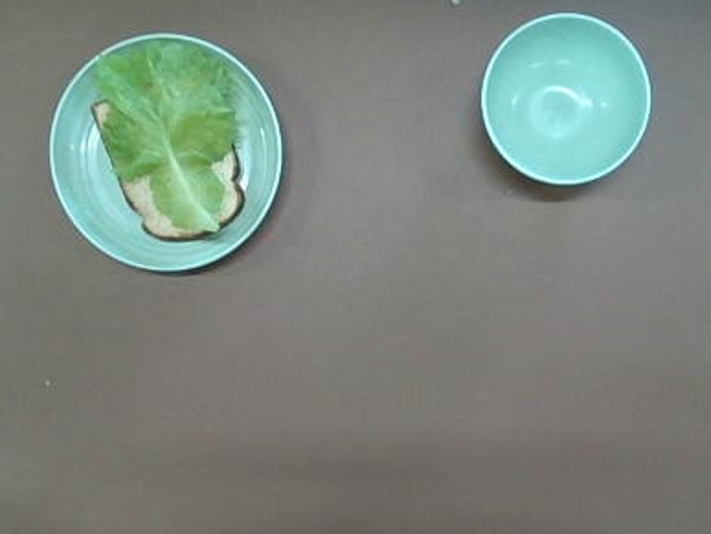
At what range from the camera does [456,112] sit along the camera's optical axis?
632 mm

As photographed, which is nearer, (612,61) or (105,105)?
(612,61)

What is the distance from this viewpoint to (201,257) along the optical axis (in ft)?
2.054

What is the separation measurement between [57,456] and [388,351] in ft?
1.039

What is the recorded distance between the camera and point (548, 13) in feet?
2.067

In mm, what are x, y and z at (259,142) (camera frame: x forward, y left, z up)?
(635, 81, 106)

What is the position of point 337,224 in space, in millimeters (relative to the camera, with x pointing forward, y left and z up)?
(637, 15, 36)

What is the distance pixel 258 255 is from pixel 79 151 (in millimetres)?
176

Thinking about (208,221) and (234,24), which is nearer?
(208,221)

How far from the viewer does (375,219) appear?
634 millimetres

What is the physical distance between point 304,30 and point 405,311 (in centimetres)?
26.0

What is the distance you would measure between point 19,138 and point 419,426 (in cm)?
43.9

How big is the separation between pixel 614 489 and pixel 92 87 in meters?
0.574

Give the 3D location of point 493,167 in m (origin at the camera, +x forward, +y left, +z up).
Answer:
(0.627, -0.121, 0.086)

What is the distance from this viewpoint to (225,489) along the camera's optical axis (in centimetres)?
63.6

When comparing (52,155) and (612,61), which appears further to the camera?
(52,155)

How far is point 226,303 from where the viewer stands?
64.3 cm

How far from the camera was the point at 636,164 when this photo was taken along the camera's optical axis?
616 mm

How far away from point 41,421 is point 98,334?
0.096 metres

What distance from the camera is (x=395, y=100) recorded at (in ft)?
2.091

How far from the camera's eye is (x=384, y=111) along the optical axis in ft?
2.092
